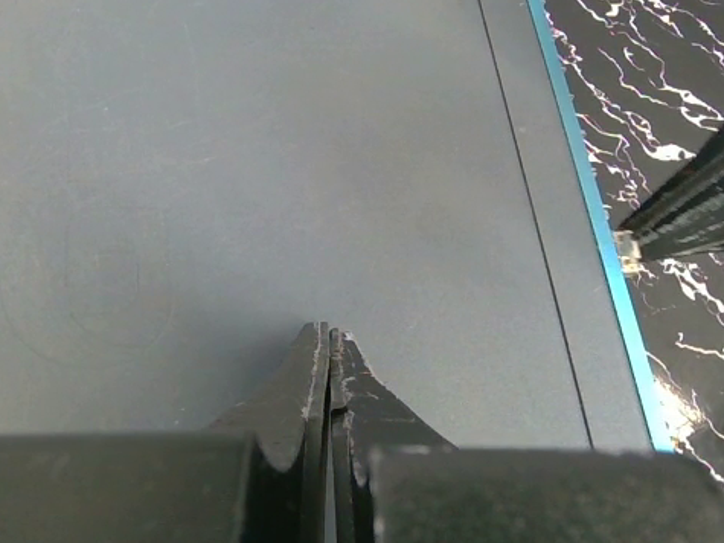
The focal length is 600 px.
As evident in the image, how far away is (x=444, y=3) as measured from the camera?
0.192m

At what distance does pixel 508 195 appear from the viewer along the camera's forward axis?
0.172 m

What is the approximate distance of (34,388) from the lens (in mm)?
150

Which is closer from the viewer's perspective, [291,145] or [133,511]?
[133,511]

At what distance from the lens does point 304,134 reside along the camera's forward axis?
6.91 inches

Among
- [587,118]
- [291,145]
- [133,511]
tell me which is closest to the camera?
[133,511]

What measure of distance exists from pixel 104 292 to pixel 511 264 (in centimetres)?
11.2

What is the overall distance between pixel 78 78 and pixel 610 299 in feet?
0.558

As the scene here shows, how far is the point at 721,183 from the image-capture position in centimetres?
17.4

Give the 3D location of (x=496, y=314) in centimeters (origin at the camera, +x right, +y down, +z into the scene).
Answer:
(3.6, 1.2, 16.1)

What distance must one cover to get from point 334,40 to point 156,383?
4.59 inches

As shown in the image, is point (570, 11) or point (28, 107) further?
point (570, 11)

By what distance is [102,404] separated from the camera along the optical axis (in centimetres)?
14.9

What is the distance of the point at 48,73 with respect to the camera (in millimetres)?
179

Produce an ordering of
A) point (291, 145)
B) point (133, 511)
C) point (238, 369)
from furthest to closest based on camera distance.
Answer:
point (291, 145), point (238, 369), point (133, 511)

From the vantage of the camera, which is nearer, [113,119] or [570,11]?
[113,119]

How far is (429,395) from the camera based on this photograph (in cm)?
15.3

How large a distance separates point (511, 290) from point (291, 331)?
0.198 feet

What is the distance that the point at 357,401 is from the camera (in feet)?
0.312

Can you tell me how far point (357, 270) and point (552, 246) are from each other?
5.5 centimetres

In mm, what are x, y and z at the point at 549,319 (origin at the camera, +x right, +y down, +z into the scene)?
(50, 13, 161)

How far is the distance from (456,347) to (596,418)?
1.55 inches

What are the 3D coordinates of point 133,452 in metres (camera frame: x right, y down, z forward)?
(-0.013, 0.010, 0.033)
